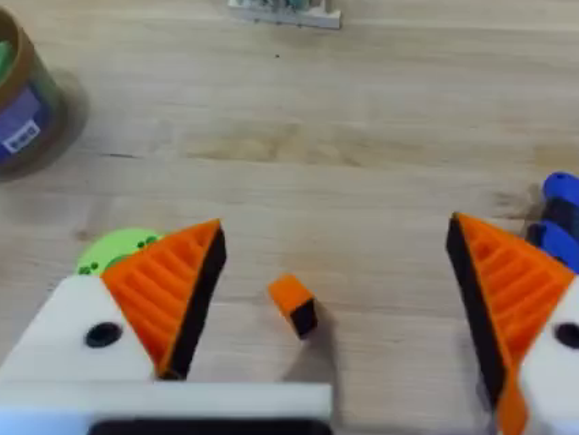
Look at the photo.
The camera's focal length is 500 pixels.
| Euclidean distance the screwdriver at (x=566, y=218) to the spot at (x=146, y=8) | 494 mm. |
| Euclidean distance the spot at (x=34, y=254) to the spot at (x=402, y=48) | 410 mm. |
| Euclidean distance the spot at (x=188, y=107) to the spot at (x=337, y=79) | 155 mm. |
